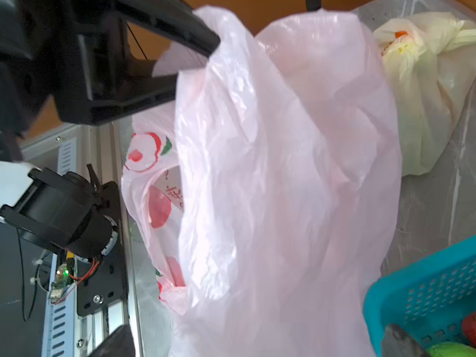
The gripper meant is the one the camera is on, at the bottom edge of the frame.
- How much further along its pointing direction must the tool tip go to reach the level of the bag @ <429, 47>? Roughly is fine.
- 33 cm
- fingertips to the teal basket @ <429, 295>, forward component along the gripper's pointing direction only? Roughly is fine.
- 14 cm
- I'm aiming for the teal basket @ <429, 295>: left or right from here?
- right
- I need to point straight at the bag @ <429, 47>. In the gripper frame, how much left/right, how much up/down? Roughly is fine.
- 21 cm to the right, 6 cm up
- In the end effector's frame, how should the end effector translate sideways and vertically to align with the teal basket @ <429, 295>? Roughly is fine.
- 16 cm to the right, 13 cm down
